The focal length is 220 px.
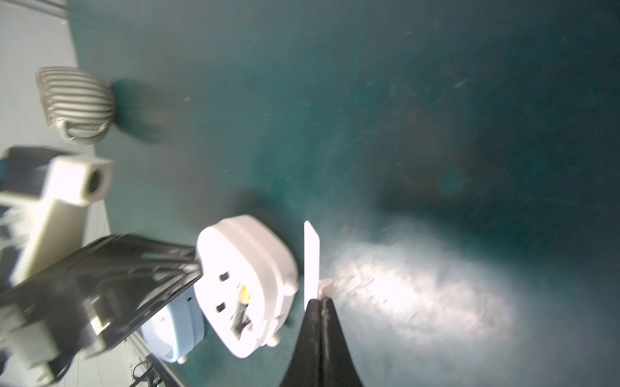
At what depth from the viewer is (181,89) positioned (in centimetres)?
25.6

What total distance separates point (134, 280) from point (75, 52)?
66.2 cm

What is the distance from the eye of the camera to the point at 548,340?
0.324 feet

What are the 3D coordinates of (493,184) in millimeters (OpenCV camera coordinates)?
(85, -3, 103)

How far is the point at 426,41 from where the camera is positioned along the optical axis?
112 millimetres

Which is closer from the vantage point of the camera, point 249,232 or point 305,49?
point 305,49

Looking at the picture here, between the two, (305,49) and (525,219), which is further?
(305,49)

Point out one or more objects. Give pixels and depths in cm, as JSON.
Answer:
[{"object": "alarm", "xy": [245, 281], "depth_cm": 16.1}, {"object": "white battery cover", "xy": [311, 261], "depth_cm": 11.3}]

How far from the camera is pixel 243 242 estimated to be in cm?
16.8

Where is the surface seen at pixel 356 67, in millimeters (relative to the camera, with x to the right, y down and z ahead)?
(26, -71, 135)

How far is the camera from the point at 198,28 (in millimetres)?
222

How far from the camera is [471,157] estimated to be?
0.348 feet

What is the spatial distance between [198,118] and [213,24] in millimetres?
86

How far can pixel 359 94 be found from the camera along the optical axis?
13.5 cm

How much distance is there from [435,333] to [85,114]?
0.52 m

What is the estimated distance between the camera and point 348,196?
0.15 metres

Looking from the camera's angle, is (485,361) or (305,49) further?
(305,49)

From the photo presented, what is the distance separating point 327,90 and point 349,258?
109 millimetres
